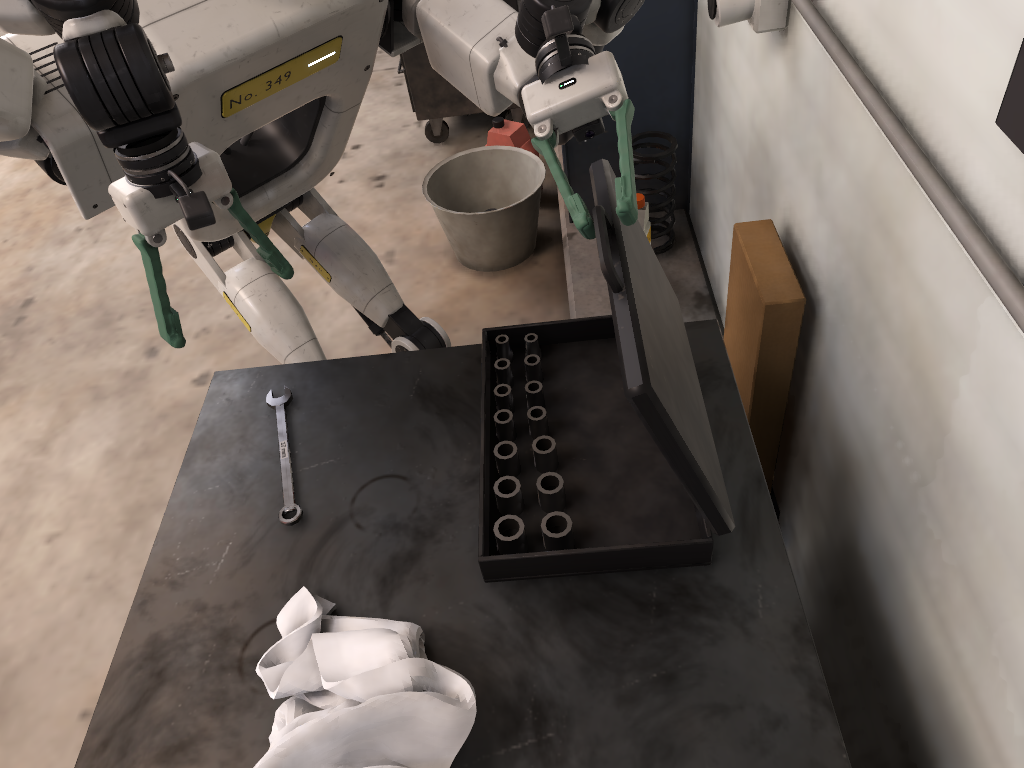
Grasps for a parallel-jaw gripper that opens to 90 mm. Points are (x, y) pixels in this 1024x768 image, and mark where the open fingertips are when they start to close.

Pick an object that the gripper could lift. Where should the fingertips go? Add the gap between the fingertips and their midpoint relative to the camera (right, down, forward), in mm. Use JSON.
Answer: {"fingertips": [[266, 455], [303, 445]], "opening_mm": 48, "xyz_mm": [-292, 85, 1006]}

